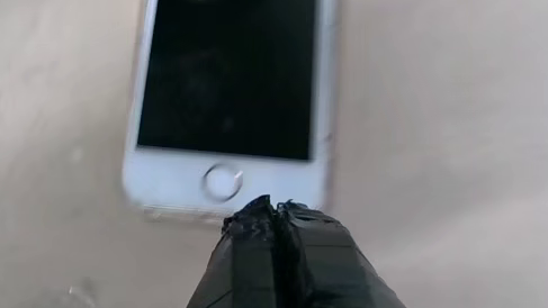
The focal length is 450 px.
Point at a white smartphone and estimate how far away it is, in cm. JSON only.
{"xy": [230, 119], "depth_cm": 13.2}
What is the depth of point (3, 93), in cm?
14.2
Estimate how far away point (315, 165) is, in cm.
13.1
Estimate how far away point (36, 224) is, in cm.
13.6
